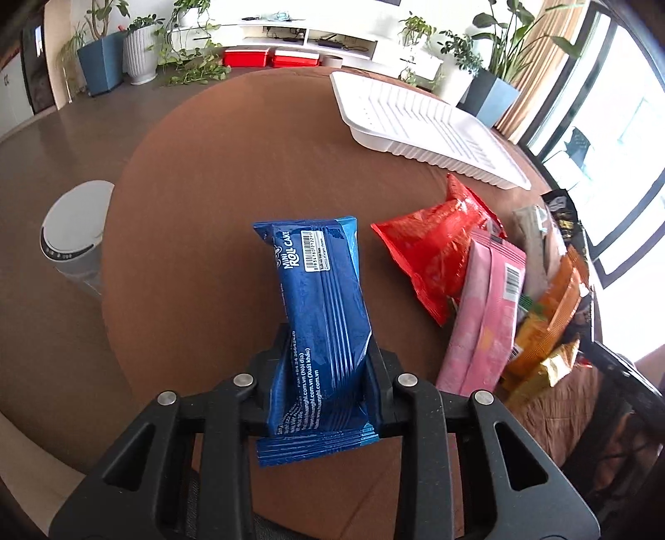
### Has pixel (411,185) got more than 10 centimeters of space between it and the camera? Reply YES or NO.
YES

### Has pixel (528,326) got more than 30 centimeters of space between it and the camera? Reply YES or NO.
NO

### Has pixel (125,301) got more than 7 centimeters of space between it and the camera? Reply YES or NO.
YES

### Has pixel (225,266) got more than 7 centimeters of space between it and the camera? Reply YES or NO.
YES

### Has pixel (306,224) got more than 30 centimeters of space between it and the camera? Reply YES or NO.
NO

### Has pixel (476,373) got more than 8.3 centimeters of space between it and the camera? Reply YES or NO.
YES

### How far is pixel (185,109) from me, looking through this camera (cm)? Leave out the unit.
25.2

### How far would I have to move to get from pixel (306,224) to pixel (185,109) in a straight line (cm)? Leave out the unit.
28.6

